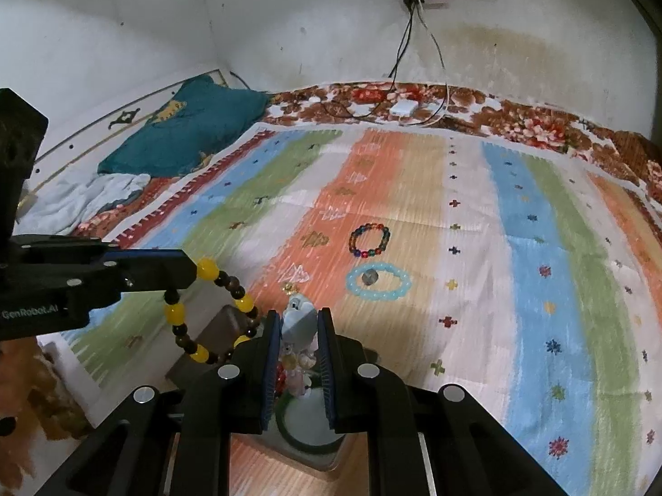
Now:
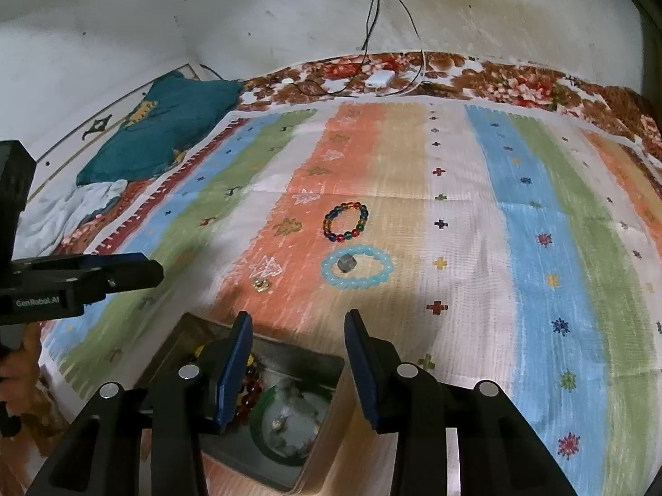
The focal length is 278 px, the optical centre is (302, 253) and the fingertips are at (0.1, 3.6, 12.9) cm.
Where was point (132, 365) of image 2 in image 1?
[154, 354]
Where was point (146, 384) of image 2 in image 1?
[177, 380]
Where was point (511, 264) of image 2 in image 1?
[514, 291]
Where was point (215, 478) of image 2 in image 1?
[237, 465]
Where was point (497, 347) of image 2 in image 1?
[497, 361]
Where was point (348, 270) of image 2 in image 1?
[370, 283]
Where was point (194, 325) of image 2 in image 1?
[225, 322]
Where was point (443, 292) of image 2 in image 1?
[453, 310]
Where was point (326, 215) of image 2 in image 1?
[351, 232]
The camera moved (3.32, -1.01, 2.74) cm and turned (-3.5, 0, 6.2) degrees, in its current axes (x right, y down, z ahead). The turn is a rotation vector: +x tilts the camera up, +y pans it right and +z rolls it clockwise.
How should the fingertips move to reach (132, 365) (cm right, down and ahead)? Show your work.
In image 1: (154, 354)
Lens distortion: too large to triangulate
Depth: about 25.4 cm
Right of the camera: about -19.3 cm
Down from the camera: about 12.8 cm
Offset = (right, down, depth) - fingertips = (-19.3, 12.8, 25.4) - (0.1, 3.6, 12.9) = (-19.4, 9.2, 12.5) cm
Between the fingers? no
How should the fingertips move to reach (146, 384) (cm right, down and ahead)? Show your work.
In image 1: (177, 380)
Lens distortion: too large to triangulate
Depth: about 17.4 cm
Right of the camera: about -12.1 cm
Down from the camera: about 10.2 cm
Offset = (right, down, depth) - fingertips = (-12.1, 10.2, 17.4) - (0.1, 3.6, 12.9) = (-12.2, 6.6, 4.5) cm
Between the fingers? no
